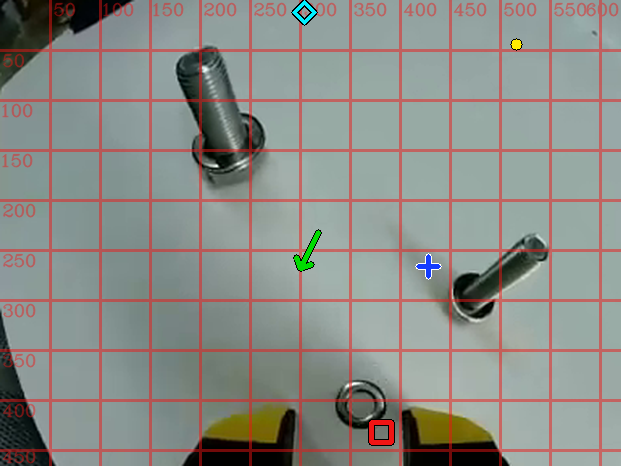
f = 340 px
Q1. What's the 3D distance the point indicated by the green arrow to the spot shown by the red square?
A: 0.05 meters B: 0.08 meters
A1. B

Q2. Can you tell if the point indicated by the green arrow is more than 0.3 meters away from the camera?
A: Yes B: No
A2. B

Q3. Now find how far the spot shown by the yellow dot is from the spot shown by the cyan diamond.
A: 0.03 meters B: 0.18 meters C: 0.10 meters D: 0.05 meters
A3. B

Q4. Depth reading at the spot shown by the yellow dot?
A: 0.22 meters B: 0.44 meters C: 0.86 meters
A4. A

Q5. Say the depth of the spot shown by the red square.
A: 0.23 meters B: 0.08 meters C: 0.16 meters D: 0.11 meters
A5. D

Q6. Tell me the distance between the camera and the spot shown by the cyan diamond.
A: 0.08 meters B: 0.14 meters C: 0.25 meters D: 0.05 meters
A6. C

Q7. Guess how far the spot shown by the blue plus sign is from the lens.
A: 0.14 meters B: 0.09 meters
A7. A

